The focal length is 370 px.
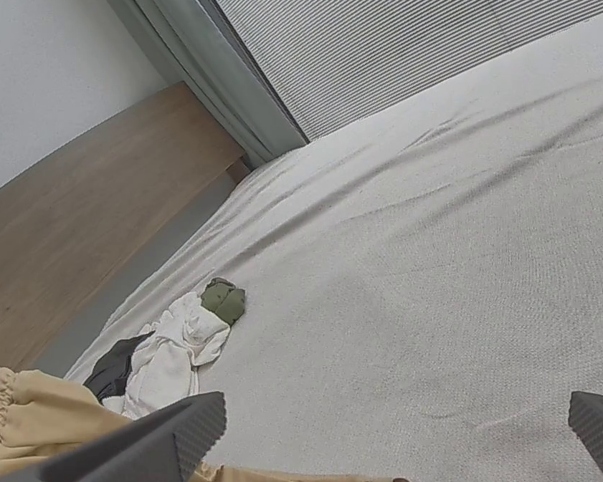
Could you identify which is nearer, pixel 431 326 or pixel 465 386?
pixel 465 386

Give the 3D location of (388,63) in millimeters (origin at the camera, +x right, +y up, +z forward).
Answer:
(276, 600, 1148)

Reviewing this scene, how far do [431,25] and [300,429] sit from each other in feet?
3.82

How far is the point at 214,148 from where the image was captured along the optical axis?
56.94 inches

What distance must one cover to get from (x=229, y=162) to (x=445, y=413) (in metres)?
1.38

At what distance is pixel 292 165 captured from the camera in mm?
1172

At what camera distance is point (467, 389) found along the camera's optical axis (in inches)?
8.84

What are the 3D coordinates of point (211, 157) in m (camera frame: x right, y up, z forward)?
(-0.352, 0.313, 1.427)

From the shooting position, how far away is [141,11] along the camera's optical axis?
1241mm

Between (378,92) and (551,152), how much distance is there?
0.97 metres

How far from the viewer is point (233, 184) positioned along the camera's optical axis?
5.117 ft

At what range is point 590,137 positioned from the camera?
321mm

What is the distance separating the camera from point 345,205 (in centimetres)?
61.3

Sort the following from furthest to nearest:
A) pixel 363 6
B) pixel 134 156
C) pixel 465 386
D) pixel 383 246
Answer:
1. pixel 134 156
2. pixel 363 6
3. pixel 383 246
4. pixel 465 386

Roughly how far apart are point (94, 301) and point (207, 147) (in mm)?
688

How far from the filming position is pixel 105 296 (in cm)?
107.8

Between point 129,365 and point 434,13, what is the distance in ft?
3.91

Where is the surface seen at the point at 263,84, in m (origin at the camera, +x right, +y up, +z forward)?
(-0.159, 0.579, 1.345)

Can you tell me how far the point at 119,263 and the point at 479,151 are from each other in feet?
3.38

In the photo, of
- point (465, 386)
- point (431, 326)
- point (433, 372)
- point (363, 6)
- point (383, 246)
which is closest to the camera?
point (465, 386)

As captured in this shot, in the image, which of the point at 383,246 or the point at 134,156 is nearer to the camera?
the point at 383,246

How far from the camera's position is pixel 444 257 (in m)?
0.35

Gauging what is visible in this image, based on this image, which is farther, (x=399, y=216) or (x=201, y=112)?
(x=201, y=112)
